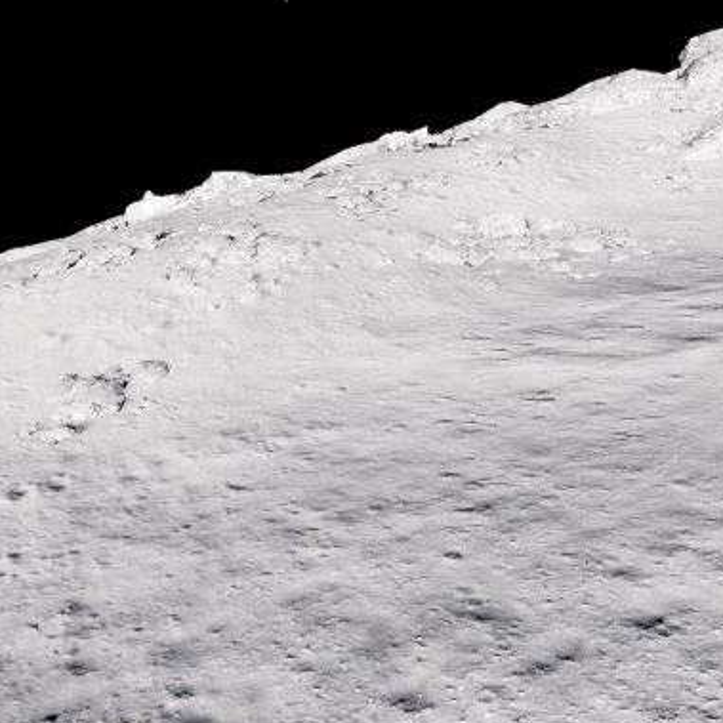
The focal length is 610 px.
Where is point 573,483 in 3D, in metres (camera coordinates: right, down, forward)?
(4.38, 2.54, 12.33)

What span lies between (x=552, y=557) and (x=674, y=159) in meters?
39.6

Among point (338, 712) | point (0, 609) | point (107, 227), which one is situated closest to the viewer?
point (338, 712)

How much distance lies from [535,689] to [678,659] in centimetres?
197

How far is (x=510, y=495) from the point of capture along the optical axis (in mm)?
12434

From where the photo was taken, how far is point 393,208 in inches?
1421

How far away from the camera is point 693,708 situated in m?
7.04

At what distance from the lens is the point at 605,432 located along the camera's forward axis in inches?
556

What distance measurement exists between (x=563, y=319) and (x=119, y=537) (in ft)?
55.1

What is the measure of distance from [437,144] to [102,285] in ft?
89.1

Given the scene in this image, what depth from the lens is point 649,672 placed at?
765 cm

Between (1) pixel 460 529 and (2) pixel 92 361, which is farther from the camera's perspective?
(2) pixel 92 361

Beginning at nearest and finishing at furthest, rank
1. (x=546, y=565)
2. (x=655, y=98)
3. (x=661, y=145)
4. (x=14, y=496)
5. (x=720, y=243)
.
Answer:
(x=546, y=565) < (x=14, y=496) < (x=720, y=243) < (x=661, y=145) < (x=655, y=98)

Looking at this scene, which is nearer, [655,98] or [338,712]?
[338,712]

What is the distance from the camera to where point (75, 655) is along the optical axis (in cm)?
1050

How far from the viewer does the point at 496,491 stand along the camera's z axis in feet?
41.6

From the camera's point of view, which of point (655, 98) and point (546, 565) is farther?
point (655, 98)

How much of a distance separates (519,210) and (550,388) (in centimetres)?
1768

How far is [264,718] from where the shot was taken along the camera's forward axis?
820 cm

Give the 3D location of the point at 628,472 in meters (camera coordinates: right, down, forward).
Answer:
(5.51, 2.30, 12.29)

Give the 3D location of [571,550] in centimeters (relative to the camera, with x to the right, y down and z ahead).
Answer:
(365, 330, 1029)

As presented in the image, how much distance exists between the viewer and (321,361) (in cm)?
2287

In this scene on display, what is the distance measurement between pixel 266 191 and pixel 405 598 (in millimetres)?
36413
